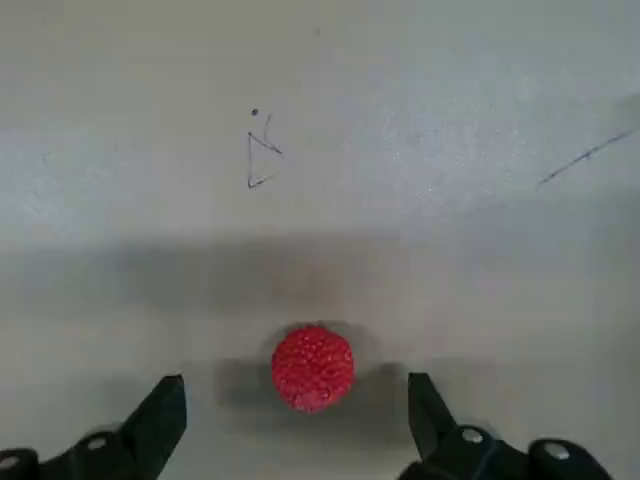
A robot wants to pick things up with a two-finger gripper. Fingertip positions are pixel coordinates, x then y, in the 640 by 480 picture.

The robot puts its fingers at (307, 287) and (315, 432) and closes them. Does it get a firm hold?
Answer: Yes

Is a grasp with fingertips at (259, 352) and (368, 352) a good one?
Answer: Yes

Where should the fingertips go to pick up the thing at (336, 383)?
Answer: [[247, 352], [379, 369]]

